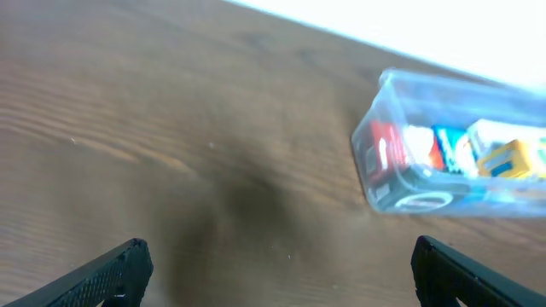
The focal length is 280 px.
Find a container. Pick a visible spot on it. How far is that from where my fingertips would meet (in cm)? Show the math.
Where the fingertips would meet: at (272, 252), depth: about 9.5 cm
Container: at (415, 154), depth: about 24.1 cm
Forward = object depth - fingertip depth = 24.1 - 9.5 = 14.6 cm
Right of the fingertips: about 12.4 cm
Down from the fingertips: about -3.3 cm
Total distance = sqrt(forward^2 + right^2 + down^2) = sqrt(14.6^2 + 12.4^2 + (-3.3)^2) = 19.4 cm
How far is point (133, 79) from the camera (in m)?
0.33
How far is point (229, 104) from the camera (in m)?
0.35
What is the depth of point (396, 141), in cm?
26.1
